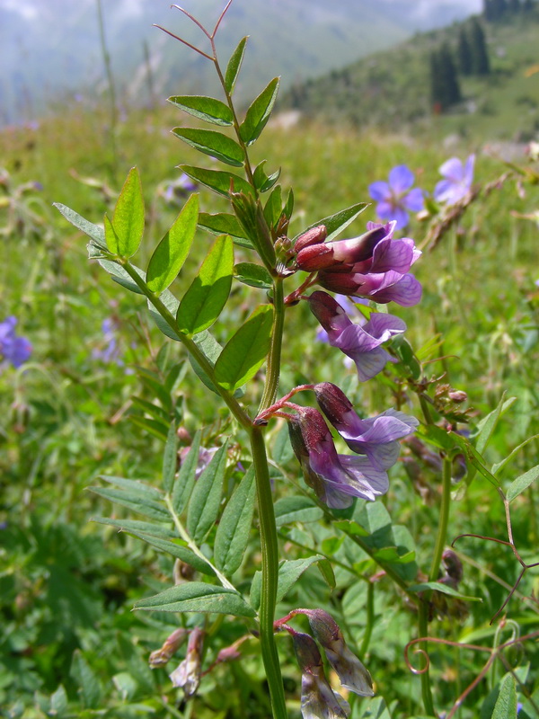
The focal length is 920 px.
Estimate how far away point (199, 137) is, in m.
0.172
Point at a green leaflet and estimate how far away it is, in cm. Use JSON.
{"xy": [198, 600], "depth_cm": 16.3}
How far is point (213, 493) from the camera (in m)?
0.191
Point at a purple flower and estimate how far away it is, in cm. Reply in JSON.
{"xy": [366, 430], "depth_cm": 17.0}
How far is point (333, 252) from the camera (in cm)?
16.9
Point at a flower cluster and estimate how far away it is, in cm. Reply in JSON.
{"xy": [359, 439], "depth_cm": 16.7}
